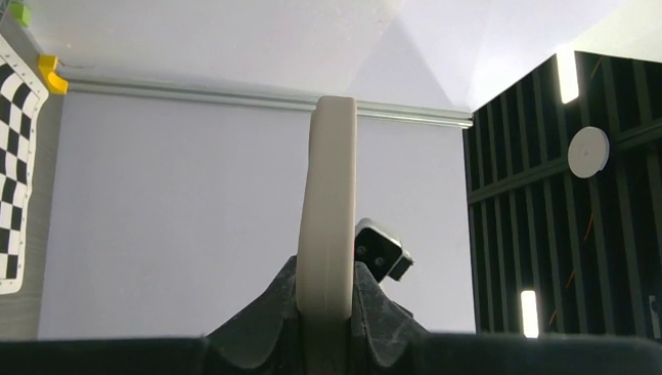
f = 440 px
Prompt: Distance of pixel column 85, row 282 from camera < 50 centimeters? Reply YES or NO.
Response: NO

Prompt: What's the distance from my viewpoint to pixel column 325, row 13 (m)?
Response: 0.73 meters

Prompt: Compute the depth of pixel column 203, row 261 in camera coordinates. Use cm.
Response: 91 centimeters

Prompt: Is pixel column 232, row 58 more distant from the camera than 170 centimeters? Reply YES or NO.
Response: NO

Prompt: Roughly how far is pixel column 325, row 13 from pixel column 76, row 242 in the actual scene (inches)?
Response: 25 inches

